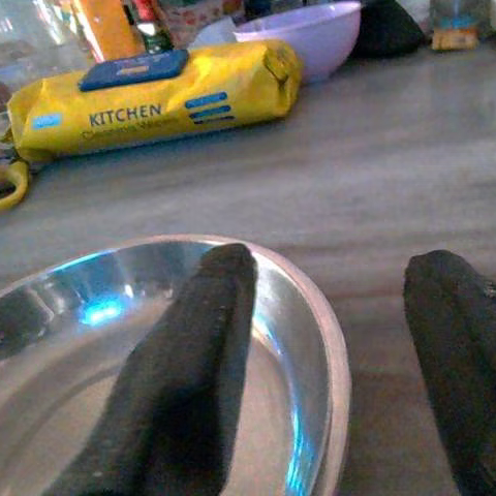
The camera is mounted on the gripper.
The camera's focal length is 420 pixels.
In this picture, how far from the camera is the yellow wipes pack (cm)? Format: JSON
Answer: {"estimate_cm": 32.7}
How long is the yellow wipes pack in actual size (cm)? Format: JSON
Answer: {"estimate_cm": 24.6}
